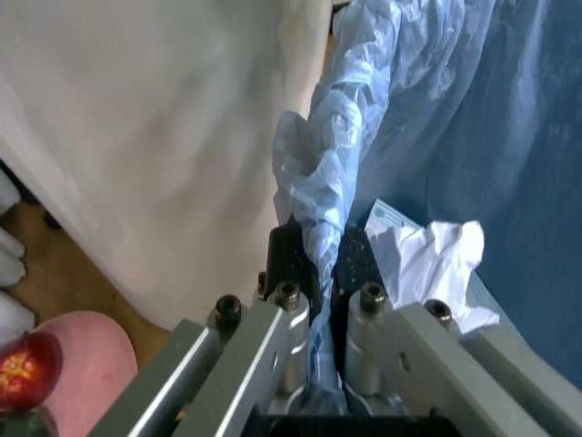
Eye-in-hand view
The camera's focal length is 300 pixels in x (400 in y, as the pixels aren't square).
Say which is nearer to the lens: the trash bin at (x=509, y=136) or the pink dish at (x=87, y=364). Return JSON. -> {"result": "trash bin"}
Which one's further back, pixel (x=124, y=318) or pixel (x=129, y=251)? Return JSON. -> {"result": "pixel (x=124, y=318)"}
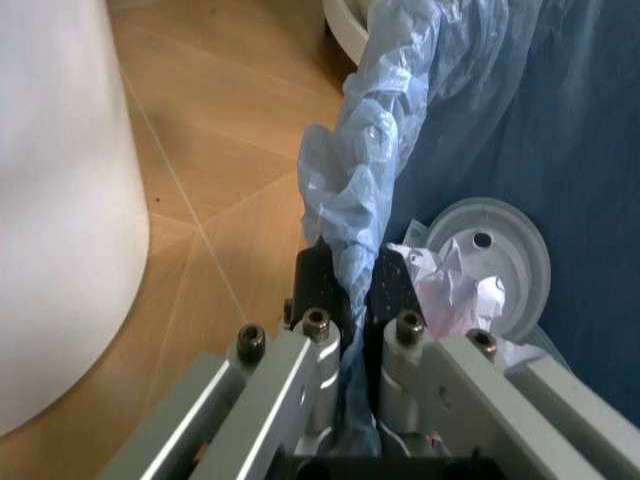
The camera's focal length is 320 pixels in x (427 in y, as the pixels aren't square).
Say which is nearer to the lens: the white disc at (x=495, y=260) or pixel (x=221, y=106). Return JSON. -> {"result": "white disc at (x=495, y=260)"}
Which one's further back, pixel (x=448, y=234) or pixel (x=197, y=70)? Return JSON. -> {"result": "pixel (x=197, y=70)"}
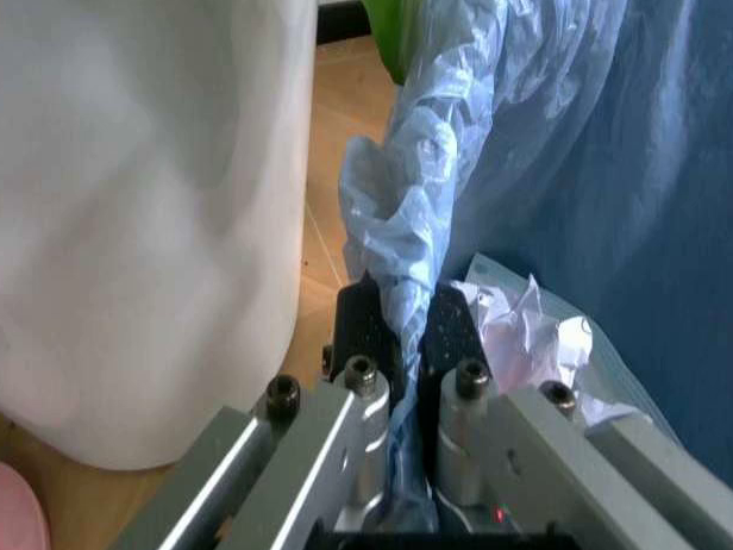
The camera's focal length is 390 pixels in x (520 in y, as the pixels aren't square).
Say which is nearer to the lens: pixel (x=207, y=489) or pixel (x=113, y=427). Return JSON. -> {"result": "pixel (x=207, y=489)"}
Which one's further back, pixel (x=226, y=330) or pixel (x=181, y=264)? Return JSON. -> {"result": "pixel (x=226, y=330)"}
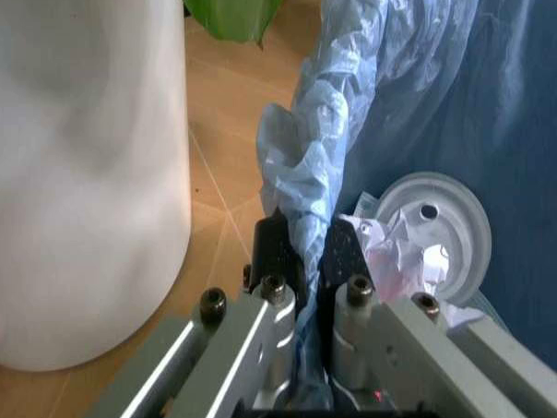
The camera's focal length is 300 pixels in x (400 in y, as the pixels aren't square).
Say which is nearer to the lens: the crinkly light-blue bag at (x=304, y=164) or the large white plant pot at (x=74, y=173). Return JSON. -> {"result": "crinkly light-blue bag"}
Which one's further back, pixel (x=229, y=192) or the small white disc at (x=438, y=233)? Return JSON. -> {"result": "pixel (x=229, y=192)"}
